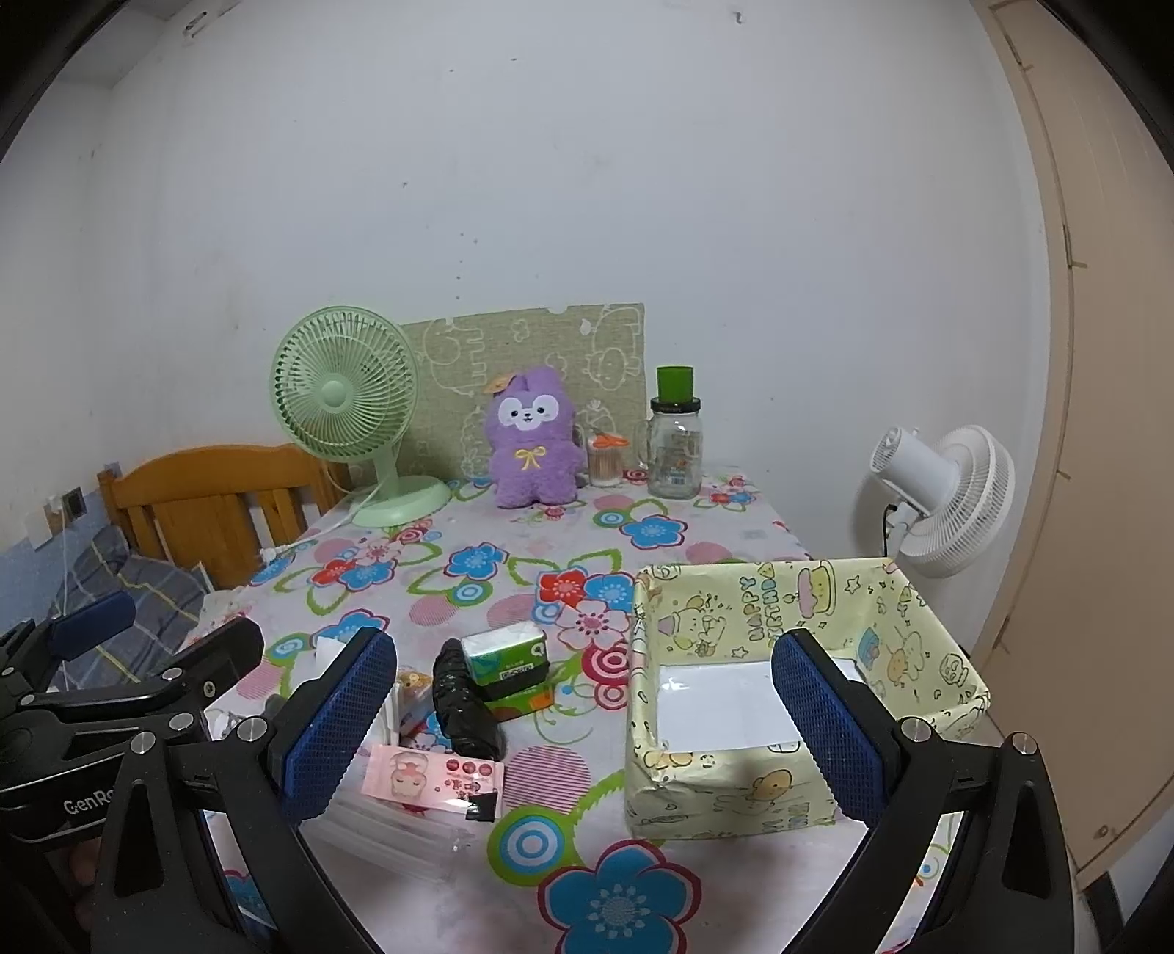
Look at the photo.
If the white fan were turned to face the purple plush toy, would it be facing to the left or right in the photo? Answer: Left.
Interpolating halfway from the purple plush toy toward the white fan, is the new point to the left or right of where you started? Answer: Right.
